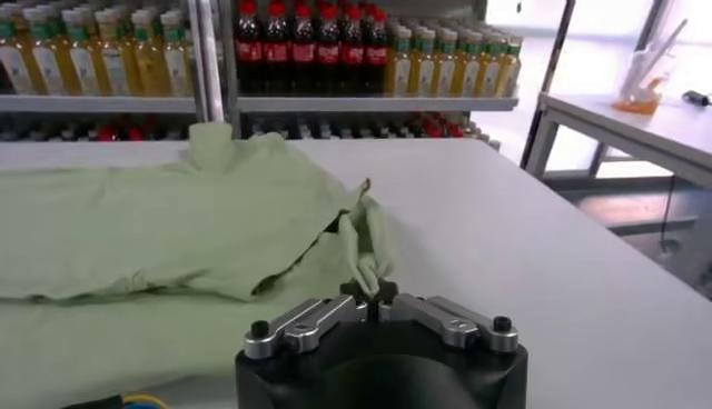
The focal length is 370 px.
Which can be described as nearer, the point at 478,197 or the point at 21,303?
the point at 21,303

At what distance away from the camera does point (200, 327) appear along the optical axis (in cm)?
25.2

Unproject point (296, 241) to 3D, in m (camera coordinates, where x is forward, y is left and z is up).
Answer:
(0.338, 0.057, -0.028)

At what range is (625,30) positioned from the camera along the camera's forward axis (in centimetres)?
187.9

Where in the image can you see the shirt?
[365, 250]

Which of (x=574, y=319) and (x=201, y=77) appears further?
(x=201, y=77)

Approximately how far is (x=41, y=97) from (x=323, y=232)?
99.0 cm

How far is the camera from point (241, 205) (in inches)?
15.60

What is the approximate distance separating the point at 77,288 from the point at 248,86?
86.9cm

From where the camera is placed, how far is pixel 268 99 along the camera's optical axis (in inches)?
40.42

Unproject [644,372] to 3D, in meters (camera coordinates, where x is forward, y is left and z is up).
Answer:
(0.250, -0.196, -0.111)

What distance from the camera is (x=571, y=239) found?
0.389m

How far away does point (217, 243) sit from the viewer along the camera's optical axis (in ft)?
1.099

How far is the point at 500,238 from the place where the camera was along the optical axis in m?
0.382

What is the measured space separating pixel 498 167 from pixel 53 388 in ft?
1.761

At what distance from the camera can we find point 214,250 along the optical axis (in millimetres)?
326

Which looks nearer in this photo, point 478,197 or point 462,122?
point 478,197

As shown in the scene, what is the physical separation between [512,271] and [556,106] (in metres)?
0.859
